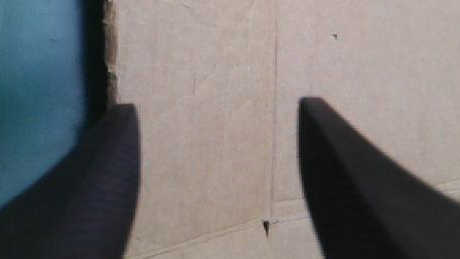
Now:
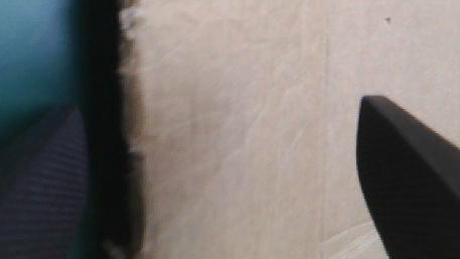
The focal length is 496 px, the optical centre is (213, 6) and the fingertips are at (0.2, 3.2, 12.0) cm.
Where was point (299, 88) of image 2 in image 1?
[246, 68]
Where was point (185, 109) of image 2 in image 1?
[148, 55]
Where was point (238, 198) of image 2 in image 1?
[189, 130]
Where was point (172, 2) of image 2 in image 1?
out of view
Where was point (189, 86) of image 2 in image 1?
[151, 41]
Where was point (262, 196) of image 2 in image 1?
[210, 137]
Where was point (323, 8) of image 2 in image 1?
[271, 16]
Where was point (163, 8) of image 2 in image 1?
out of view
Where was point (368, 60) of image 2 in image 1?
[316, 65]
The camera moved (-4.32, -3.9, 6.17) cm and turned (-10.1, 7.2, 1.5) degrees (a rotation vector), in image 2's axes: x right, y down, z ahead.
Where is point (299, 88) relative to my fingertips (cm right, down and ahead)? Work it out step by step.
Match in image 1: (246, 68)
Lens distortion: small
Corrected for the turn = (246, 68) rotated by (10.1, -7.2, -1.5) degrees = (184, -20)
Shift in x = 184 − 299 = -115 px
Pixels from centre = 184 − 213 = -29 px
Depth = (focal length × move right − pixels from centre × move ahead) ÷ shift = (496 × (-4.32) − (-29) × 6.17) ÷ (-115) = (-2142.72 − (-178.93)) ÷ (-115) = -1963.79 ÷ (-115) = 17.1 cm
Right of the camera = (x − centre x) × depth ÷ focal length = (299 − 213) × 17.1 ÷ 496 = 3.0 cm
Down from the camera = (y − centre y) × depth ÷ focal length = (88 − 6) × 17.1 ÷ 496 = 2.8 cm
From the fingertips = (right, down, depth) − fingertips = (3.0, 2.8, 17.1) − (0.2, 3.2, 12.0) = (2.8, -0.4, 5.1) cm
Would the fingertips close on that exact spot? no
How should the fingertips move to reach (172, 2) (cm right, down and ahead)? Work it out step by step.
Match in image 1: out of view, so can't triangulate
Estimated depth ≈ 13.0 cm
Right of the camera = (x − centre x) × depth ÷ focal length = (172 − 213) × 13.0 ÷ 496 = -1.1 cm
Down from the camera = (y − centre y) × depth ÷ focal length = (2 − 6) × 13.0 ÷ 496 = -0.1 cm
From the fingertips = (right, down, depth) − fingertips = (-1.1, -0.1, 13.0) − (0.2, 3.2, 12.0) = (-1.3, -3.3, 1.0) cm
Would the fingertips close on that exact spot? no
